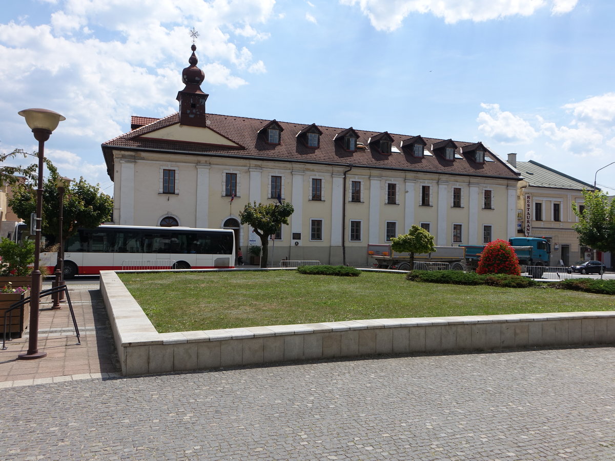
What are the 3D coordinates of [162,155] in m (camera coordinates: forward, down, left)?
(35.81, -5.35, 10.39)

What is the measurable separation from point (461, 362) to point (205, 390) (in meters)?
4.19

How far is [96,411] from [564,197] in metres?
55.6

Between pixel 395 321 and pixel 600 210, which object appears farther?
pixel 600 210

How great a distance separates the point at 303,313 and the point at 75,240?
766 inches

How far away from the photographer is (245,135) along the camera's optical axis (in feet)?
131

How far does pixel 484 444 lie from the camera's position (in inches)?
190

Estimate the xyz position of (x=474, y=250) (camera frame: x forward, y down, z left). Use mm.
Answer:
(37719, 1492, -12651)

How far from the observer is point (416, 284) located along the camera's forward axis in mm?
18281

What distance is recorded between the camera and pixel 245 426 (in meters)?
5.08

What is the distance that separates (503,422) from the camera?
541cm

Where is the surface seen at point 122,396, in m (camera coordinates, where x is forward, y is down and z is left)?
(5.99, 1.99, 2.22)

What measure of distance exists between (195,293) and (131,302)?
383 centimetres

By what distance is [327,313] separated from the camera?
10617 millimetres

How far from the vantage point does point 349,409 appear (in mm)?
5684

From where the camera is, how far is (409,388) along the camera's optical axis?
6586 mm

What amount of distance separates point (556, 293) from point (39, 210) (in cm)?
1457

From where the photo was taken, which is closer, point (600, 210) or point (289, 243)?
point (600, 210)

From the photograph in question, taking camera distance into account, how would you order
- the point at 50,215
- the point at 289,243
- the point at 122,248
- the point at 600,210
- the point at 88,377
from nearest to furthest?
the point at 88,377, the point at 50,215, the point at 122,248, the point at 600,210, the point at 289,243

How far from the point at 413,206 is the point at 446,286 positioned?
26332mm

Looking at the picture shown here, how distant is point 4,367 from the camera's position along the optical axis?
285 inches

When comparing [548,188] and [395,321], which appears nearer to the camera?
[395,321]

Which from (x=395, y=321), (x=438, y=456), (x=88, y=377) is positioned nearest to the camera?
(x=438, y=456)
